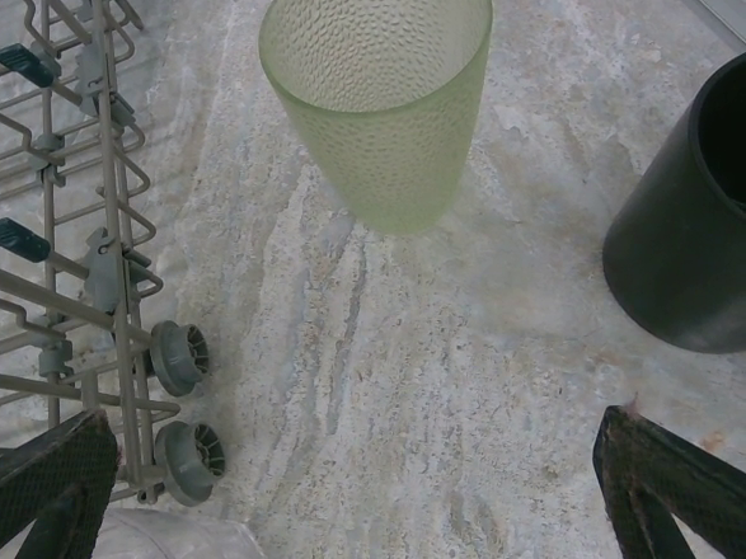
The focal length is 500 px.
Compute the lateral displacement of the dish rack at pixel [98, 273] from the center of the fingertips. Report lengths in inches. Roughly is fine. Left by 4 inches
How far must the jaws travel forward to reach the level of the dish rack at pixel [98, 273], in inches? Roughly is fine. Roughly 4 inches
